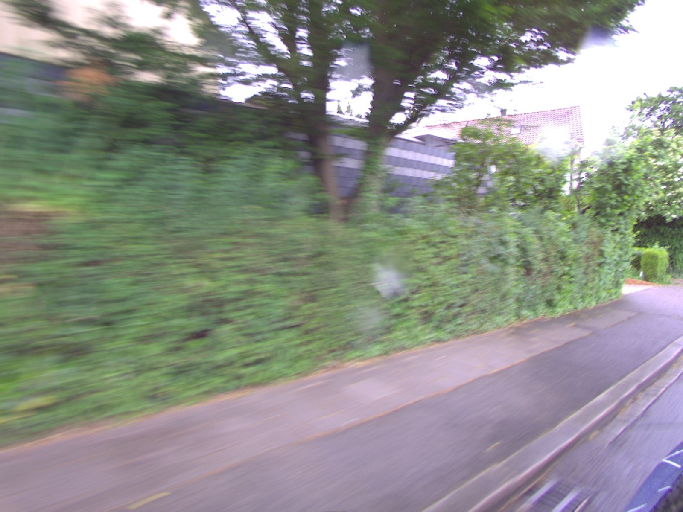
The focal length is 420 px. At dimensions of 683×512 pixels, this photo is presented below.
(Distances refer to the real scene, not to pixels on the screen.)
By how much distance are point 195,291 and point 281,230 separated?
1063mm

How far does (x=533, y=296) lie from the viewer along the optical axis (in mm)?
8055

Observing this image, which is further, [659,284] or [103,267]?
[659,284]

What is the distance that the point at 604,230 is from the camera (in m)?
9.94

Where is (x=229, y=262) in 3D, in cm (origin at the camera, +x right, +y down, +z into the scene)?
(-100, 5, 377)

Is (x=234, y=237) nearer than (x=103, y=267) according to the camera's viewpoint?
No

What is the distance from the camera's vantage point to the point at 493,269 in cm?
661

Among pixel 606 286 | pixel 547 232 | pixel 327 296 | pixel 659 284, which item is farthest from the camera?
pixel 659 284

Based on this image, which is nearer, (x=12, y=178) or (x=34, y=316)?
(x=12, y=178)

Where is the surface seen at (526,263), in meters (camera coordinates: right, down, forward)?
(3.44, 0.13, 7.94)

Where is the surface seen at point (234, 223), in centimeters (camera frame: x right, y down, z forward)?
(-97, -29, 386)

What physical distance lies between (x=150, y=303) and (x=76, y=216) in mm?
824

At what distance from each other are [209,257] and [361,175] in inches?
130

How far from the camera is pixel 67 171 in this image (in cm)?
347

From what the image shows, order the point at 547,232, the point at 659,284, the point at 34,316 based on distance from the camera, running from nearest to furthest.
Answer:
the point at 34,316 < the point at 547,232 < the point at 659,284

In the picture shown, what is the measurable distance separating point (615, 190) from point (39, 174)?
1062cm

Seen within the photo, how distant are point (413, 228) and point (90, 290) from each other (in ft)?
11.5

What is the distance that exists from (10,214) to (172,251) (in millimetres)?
1112

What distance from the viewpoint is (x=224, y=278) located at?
12.0 feet

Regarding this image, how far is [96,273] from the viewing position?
3.06m

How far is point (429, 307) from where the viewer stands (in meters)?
5.75

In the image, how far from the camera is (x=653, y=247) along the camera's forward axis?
16.6 metres

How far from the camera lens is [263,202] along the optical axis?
4.85 m
